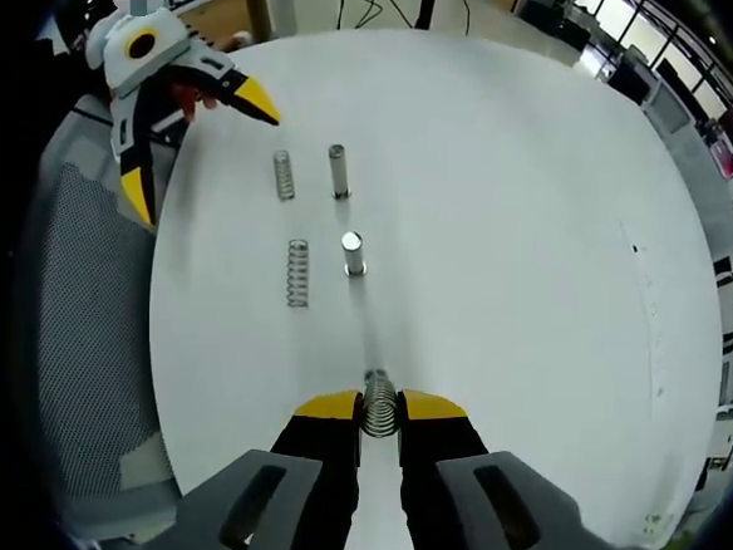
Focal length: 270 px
pixel <178, 361> depth (from camera): 18.3 centimetres
excess range of pixel <354, 73> relative to pixel <262, 114>: 11.9 centimetres
camera-to-pixel <217, 391> distance: 17.8 centimetres
camera range to pixel <377, 291>: 20.3 centimetres
depth reading for pixel <241, 104>: 16.1 centimetres
